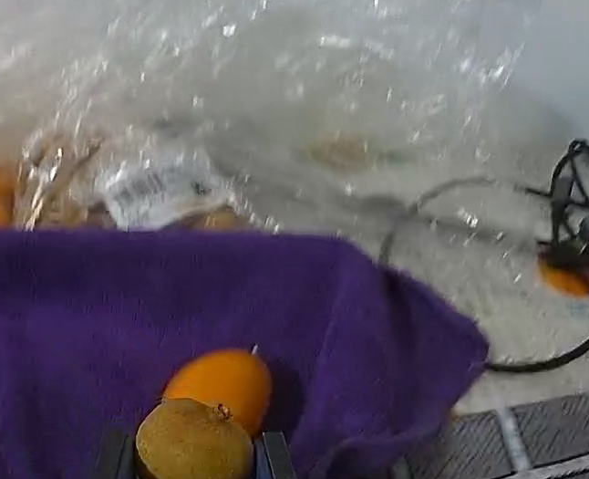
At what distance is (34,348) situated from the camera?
0.673 feet

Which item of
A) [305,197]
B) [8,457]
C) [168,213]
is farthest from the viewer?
[305,197]

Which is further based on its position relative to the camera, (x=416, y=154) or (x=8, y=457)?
(x=416, y=154)

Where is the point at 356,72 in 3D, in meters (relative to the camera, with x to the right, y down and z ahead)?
(0.033, -0.084, 0.276)

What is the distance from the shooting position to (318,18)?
25.8 cm

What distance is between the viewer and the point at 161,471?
0.328 feet

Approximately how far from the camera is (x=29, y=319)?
0.710ft

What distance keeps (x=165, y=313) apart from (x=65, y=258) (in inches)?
1.91

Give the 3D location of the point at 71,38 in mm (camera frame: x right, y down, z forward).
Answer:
(-119, -116, 283)

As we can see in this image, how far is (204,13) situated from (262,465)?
0.782 ft

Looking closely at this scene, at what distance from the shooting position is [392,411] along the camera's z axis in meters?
0.157

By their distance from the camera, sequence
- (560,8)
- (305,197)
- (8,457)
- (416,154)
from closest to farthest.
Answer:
(8,457), (305,197), (416,154), (560,8)

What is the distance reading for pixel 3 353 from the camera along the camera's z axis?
0.661ft

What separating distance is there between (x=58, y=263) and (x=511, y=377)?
188 mm

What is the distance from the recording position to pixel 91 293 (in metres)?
0.218

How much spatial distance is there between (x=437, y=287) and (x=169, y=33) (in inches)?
7.26

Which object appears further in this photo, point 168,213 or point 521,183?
point 521,183

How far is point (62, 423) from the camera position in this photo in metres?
0.177

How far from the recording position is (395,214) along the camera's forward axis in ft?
0.907

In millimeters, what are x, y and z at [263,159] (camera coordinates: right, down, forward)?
(-14, -37, 261)

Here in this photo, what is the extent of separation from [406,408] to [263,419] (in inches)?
1.82

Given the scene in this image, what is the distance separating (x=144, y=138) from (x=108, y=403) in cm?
12.9

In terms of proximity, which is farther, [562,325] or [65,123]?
[65,123]
